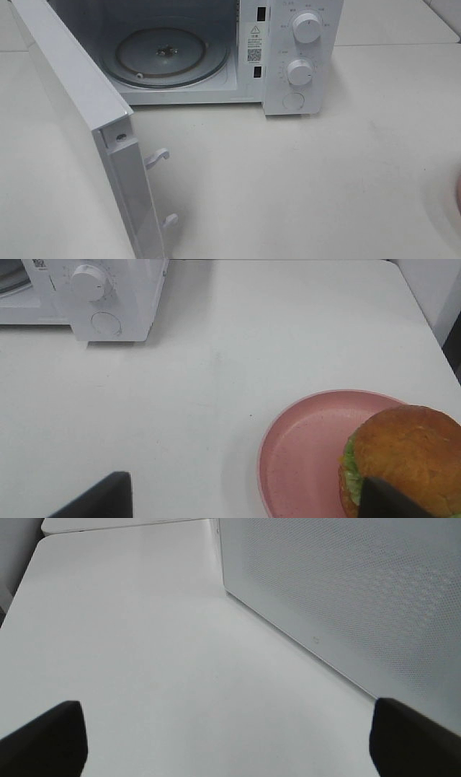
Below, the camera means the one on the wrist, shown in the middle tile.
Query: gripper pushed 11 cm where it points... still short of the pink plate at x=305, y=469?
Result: yes
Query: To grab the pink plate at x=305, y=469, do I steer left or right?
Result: right
